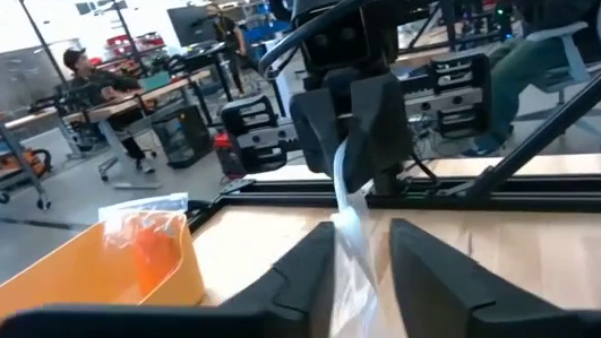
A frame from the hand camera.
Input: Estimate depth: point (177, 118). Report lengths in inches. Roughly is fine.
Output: 154 inches
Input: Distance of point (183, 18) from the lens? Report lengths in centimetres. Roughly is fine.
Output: 440 centimetres
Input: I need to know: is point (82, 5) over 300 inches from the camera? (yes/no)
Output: no
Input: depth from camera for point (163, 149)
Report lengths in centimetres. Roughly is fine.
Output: 405 centimetres
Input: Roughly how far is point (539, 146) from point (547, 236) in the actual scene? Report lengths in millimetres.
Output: 116 millimetres
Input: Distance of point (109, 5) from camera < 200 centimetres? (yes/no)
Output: no
